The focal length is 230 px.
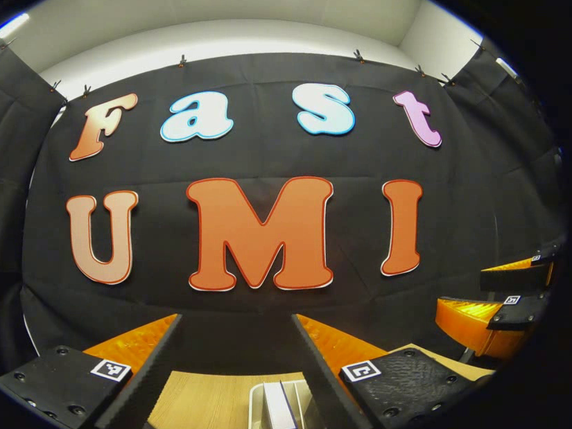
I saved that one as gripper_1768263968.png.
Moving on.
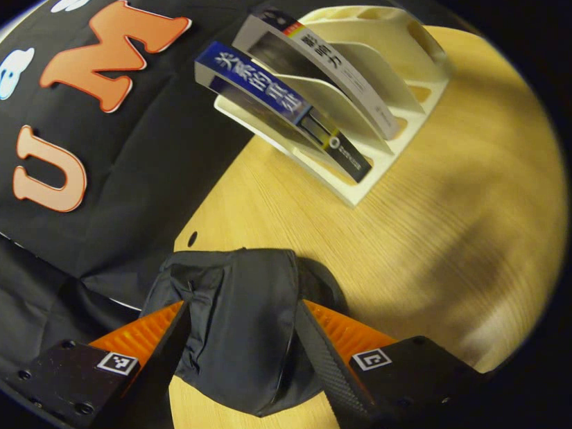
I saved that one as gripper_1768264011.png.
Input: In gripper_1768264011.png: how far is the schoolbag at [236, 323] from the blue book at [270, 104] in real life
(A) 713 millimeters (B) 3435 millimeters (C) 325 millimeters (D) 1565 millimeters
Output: (C) 325 millimeters
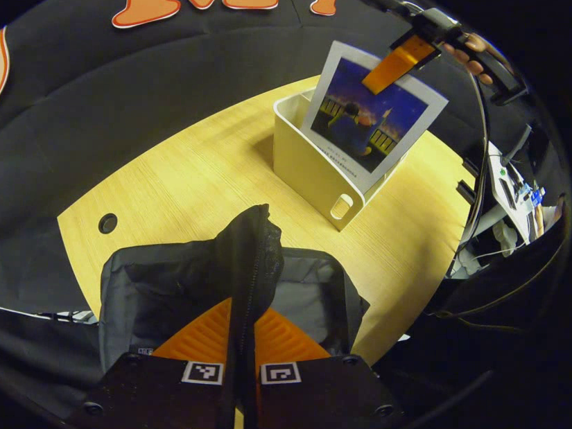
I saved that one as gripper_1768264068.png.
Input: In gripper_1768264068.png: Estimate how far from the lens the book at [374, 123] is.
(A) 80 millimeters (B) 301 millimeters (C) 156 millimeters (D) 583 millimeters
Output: (B) 301 millimeters
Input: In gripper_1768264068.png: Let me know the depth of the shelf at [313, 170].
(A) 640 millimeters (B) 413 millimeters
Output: (B) 413 millimeters
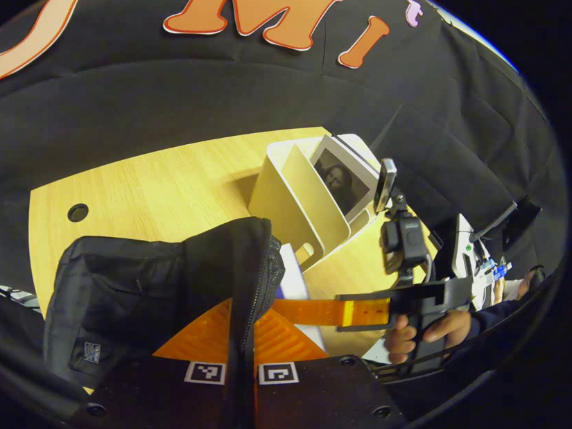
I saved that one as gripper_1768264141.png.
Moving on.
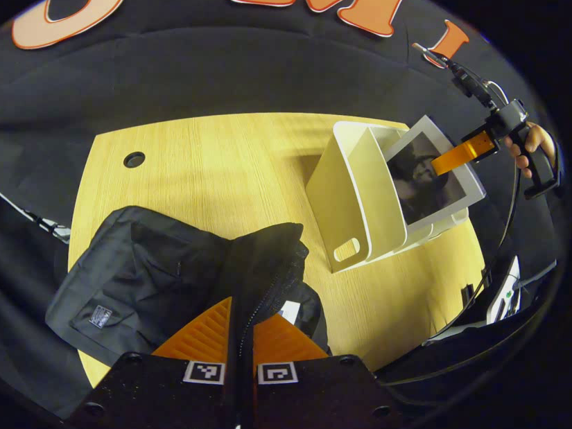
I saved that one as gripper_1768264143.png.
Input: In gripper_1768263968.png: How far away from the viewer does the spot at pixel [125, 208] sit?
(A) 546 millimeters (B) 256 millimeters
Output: (A) 546 millimeters
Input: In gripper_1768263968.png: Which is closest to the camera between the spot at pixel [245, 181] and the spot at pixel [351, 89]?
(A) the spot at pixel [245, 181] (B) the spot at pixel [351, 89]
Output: (A) the spot at pixel [245, 181]
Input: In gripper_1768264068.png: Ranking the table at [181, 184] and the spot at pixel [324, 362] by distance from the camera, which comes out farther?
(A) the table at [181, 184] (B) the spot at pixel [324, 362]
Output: (A) the table at [181, 184]
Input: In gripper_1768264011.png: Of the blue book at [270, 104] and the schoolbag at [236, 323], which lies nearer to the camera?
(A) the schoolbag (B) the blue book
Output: (B) the blue book
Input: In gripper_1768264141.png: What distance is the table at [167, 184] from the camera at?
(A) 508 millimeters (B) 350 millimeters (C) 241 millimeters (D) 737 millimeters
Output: (A) 508 millimeters
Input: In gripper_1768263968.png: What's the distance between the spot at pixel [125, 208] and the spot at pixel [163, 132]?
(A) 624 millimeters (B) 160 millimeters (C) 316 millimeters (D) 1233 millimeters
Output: (C) 316 millimeters
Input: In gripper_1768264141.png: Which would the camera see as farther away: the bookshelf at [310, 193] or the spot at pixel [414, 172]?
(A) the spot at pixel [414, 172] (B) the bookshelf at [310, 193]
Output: (A) the spot at pixel [414, 172]
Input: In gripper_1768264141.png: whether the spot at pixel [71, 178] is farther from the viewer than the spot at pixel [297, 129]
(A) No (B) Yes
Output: (A) No
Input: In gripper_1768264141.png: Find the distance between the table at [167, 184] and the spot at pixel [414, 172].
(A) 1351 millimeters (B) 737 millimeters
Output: (A) 1351 millimeters
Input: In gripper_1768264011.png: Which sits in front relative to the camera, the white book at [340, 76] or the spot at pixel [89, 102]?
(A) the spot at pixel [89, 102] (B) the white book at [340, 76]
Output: (B) the white book at [340, 76]
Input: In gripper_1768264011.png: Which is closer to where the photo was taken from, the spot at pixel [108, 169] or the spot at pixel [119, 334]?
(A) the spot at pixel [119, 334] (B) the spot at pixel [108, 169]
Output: (A) the spot at pixel [119, 334]
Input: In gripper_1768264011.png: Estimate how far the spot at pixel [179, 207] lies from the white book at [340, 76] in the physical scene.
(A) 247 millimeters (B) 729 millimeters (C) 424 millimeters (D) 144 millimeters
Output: (B) 729 millimeters
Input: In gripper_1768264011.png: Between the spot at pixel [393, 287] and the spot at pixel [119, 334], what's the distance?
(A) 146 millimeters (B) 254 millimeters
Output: (B) 254 millimeters
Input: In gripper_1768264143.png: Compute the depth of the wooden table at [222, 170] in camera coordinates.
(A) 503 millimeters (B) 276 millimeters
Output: (A) 503 millimeters
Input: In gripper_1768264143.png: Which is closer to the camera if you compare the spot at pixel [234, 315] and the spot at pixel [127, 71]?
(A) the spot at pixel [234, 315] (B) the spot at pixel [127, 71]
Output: (A) the spot at pixel [234, 315]
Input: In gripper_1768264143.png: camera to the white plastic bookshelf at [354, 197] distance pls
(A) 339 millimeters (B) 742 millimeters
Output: (A) 339 millimeters
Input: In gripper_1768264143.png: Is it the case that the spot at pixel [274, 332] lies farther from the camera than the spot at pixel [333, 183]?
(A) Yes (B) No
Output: (B) No
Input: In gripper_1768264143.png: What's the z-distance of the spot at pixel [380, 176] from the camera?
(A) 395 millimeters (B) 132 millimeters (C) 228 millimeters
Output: (A) 395 millimeters
